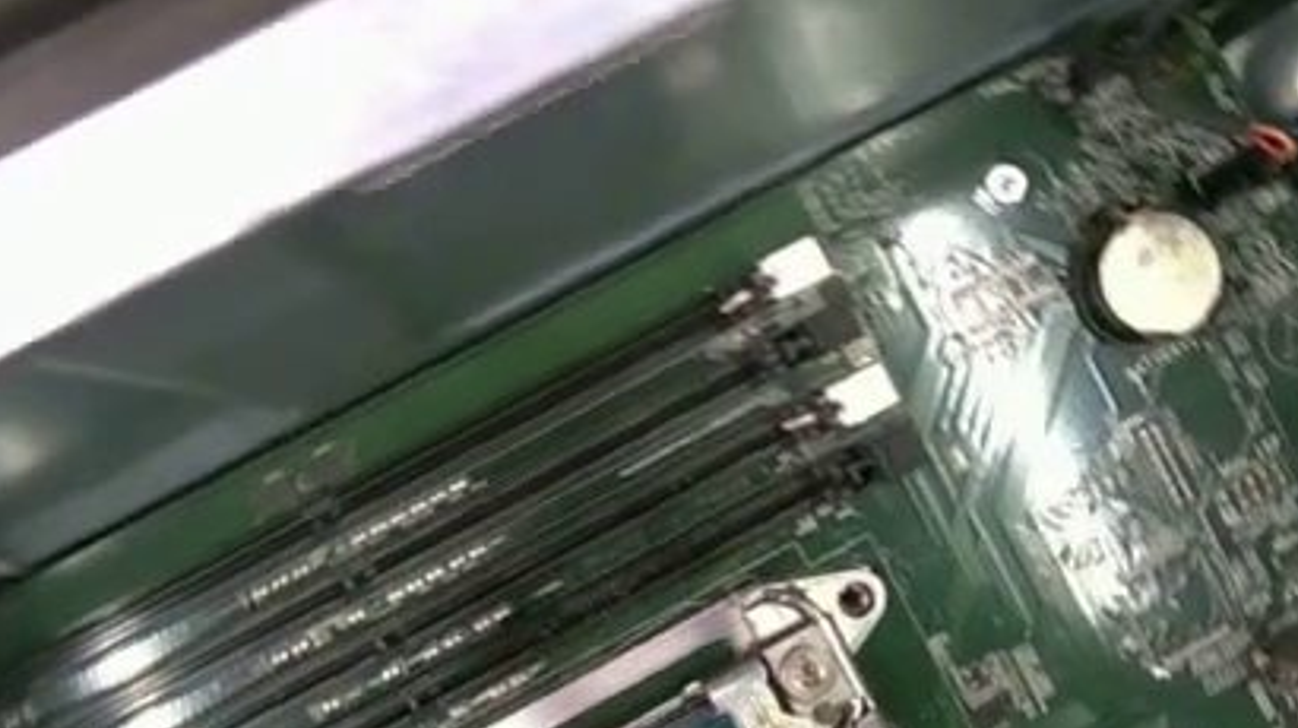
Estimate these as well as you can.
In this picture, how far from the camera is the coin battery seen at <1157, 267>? 19.6 cm
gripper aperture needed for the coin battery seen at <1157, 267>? 2.2 cm
